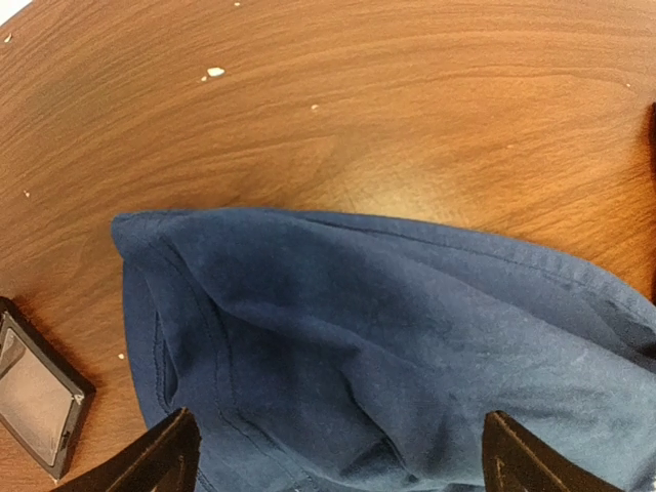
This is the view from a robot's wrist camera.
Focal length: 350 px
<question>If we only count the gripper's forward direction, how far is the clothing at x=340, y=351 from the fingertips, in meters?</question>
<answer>0.028</answer>
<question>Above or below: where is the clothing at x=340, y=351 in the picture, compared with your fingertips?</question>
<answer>above</answer>
